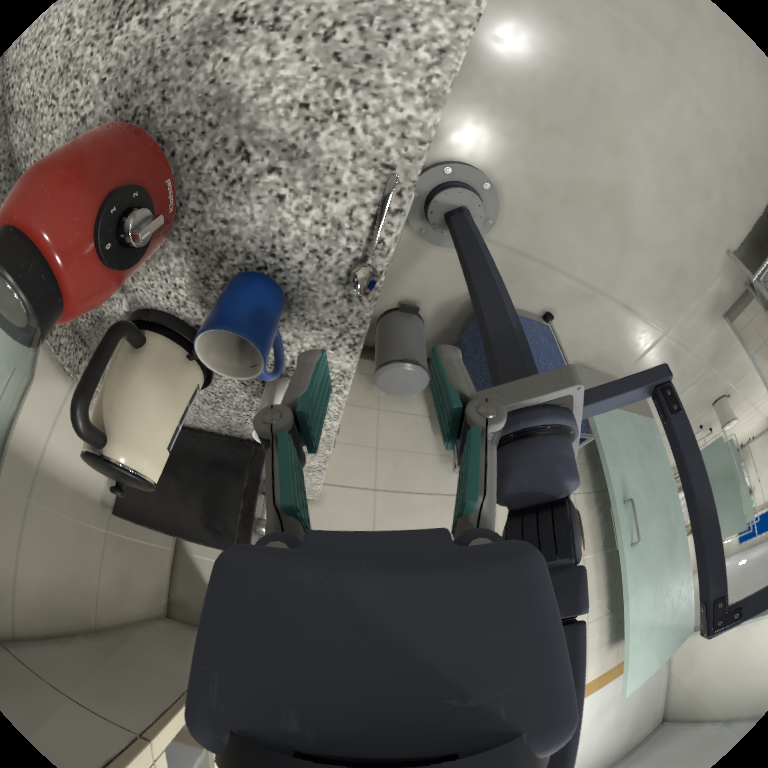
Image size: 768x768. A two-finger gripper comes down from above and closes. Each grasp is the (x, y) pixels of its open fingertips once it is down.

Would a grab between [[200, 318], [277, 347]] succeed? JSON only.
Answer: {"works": true}

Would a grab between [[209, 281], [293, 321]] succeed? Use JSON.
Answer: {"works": false, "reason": "slips"}

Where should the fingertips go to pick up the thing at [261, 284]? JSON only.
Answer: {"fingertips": [[200, 317], [275, 351]]}

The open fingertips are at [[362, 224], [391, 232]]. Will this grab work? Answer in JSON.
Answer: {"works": true}

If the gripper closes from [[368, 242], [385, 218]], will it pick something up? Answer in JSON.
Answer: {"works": false, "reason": "too_narrow"}

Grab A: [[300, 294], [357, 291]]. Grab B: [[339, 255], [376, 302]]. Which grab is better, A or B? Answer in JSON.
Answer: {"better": "B", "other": "finger_hits_object"}

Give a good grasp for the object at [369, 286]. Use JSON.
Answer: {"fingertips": [[340, 278], [388, 277]]}

